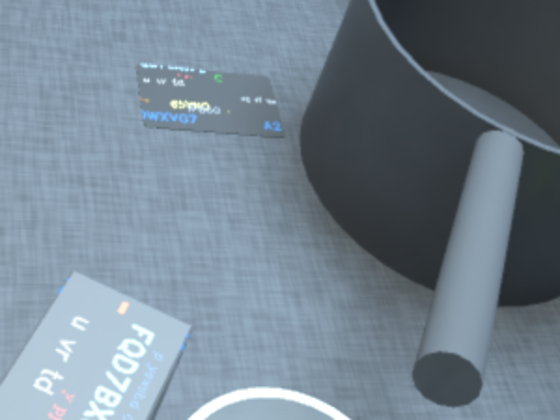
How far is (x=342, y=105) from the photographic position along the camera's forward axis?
505 mm

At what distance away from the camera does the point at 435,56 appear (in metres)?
0.64

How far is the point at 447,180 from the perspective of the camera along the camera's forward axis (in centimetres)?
46.9

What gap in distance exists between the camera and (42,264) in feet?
1.48

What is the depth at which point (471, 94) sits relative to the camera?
646 mm

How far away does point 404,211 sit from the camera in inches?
19.45

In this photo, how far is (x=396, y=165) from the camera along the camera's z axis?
18.98 inches

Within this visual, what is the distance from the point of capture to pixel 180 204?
1.656 ft
